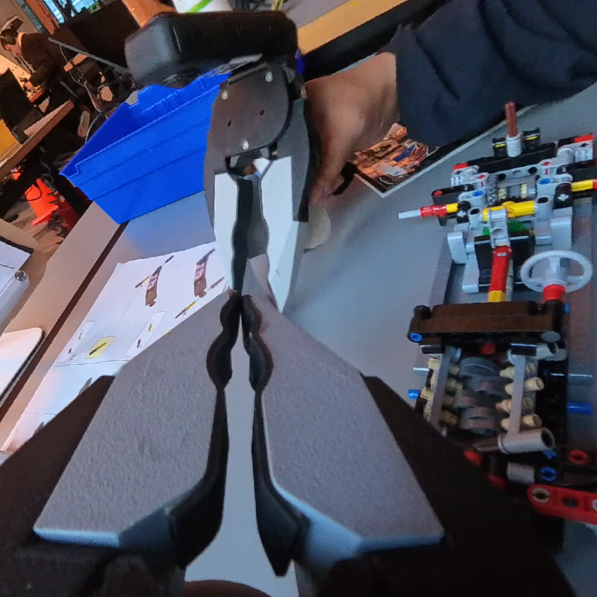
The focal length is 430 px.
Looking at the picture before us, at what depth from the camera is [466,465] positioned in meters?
0.078

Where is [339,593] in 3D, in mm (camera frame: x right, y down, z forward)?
(5, 39, 55)

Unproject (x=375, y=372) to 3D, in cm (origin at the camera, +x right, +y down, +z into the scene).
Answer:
(4.1, 4.3, 25.0)

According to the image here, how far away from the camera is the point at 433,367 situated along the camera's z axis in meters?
0.200

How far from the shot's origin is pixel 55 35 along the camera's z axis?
1.892 m

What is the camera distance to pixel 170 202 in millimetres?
577

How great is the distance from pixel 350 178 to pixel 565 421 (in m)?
0.259

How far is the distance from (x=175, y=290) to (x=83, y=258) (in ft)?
0.897

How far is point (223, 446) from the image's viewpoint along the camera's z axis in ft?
0.257

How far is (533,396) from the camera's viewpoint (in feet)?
0.577

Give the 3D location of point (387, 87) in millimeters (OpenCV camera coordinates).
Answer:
(58, -148, 334)

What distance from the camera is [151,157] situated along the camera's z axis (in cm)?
52.3

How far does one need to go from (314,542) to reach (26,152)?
221.3 cm

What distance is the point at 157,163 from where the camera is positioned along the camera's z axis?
529 mm

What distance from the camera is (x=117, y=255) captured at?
0.546 metres
